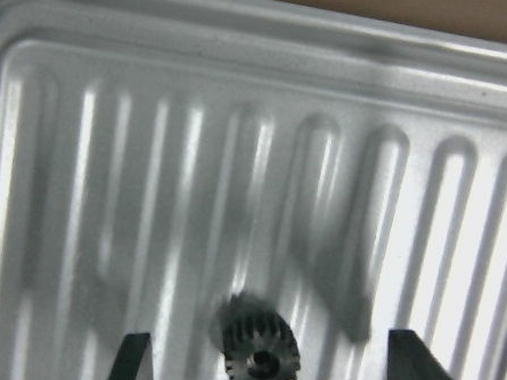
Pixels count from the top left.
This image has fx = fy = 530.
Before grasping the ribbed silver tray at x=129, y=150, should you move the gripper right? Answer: No
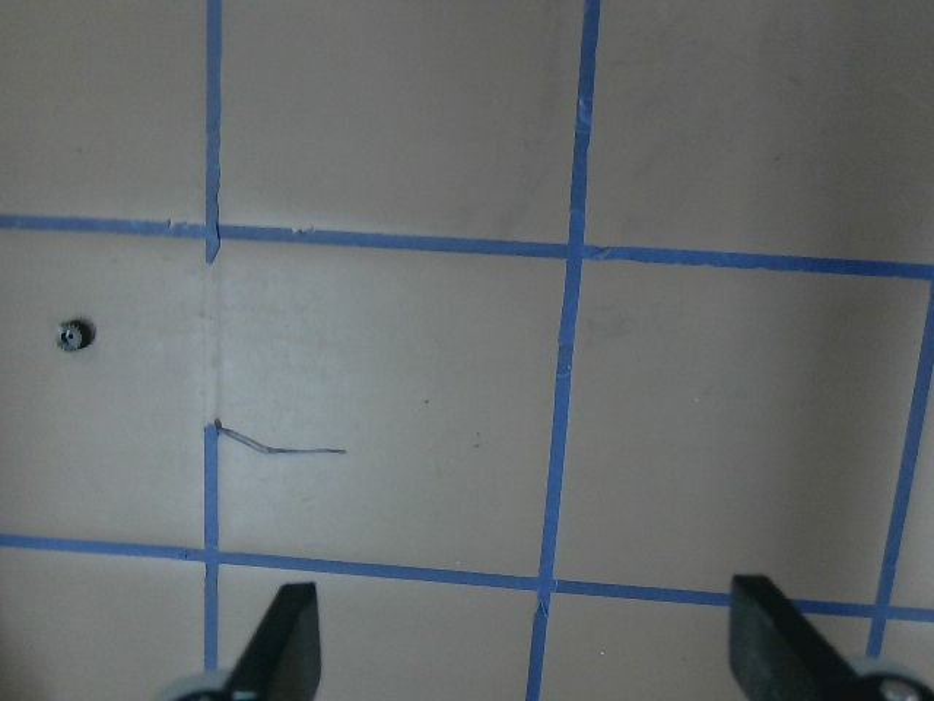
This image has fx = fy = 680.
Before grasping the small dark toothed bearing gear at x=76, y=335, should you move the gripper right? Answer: No
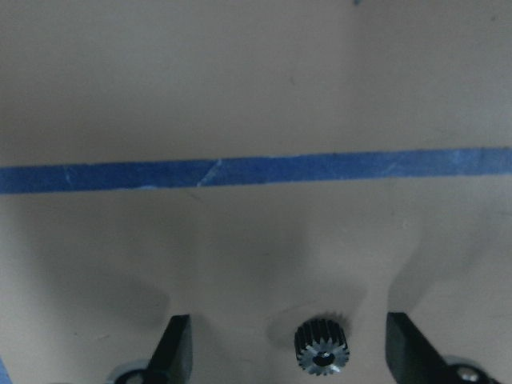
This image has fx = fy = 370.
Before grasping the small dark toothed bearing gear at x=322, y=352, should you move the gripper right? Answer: Yes
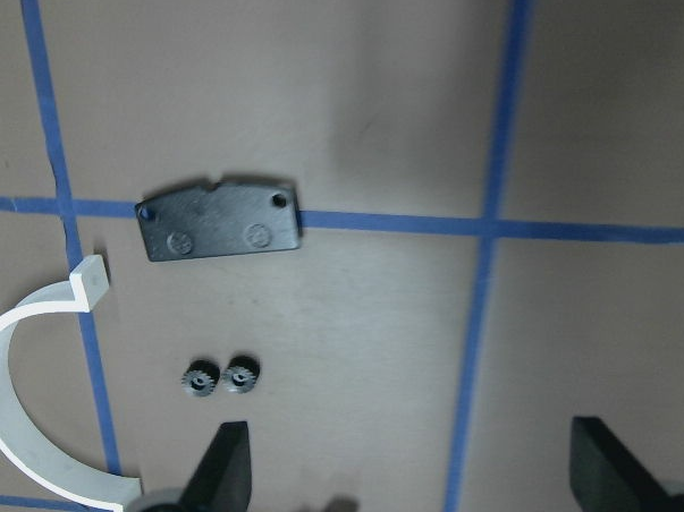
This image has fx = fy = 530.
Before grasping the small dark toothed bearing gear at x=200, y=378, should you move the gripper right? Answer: No
